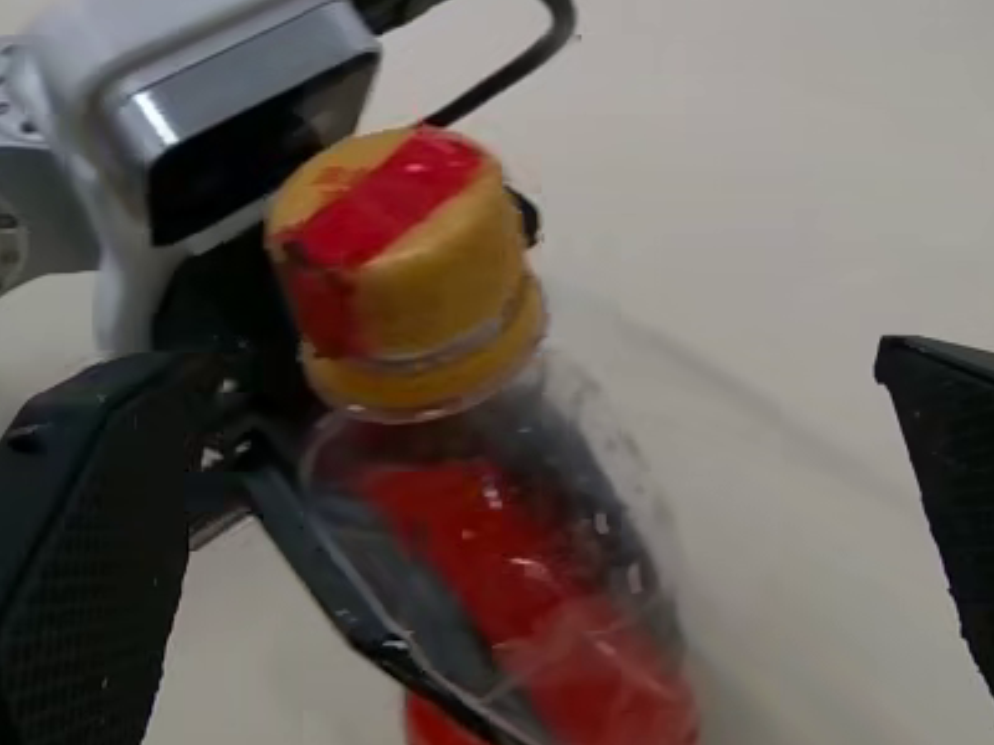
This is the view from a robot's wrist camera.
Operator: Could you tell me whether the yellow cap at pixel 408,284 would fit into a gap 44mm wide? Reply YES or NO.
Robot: YES
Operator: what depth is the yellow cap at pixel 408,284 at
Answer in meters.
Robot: 0.109m
